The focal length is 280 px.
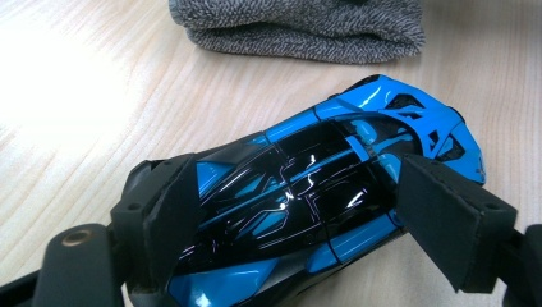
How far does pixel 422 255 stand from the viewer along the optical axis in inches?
4.70

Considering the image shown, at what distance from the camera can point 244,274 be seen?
0.082m

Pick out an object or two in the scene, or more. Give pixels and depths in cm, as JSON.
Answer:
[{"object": "toy car", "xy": [301, 192], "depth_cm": 9.1}]

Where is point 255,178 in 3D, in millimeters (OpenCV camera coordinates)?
(-6, 8, 95)

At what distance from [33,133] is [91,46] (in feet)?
0.234

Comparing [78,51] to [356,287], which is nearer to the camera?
[356,287]

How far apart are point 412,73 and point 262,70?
90 millimetres

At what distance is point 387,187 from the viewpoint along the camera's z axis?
0.308 ft

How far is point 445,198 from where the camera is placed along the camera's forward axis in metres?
0.068

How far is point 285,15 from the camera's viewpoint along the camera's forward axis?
16.1cm

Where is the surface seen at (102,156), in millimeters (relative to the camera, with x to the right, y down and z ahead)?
(-91, 2, 148)

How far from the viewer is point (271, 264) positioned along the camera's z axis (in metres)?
0.083

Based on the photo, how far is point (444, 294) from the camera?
0.112m

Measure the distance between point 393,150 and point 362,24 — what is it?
9.6cm

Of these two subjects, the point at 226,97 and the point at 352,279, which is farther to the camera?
the point at 226,97

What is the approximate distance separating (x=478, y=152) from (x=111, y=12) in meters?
0.247

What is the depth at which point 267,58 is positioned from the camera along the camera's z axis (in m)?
0.177

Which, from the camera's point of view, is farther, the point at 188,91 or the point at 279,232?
the point at 188,91
